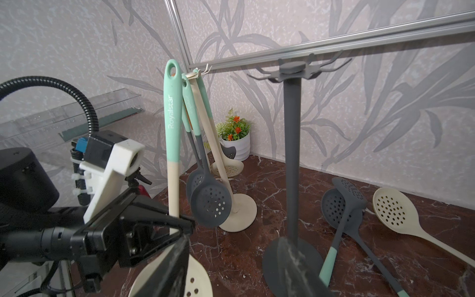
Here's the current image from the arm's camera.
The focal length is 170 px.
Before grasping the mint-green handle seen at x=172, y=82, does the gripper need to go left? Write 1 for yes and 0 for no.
1
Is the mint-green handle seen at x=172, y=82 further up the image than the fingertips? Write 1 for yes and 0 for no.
1.
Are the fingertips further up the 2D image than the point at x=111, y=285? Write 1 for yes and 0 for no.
1.
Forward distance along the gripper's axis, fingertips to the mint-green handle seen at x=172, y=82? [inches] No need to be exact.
5 in.
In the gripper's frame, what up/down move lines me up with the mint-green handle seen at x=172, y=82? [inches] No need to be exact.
3 in up.
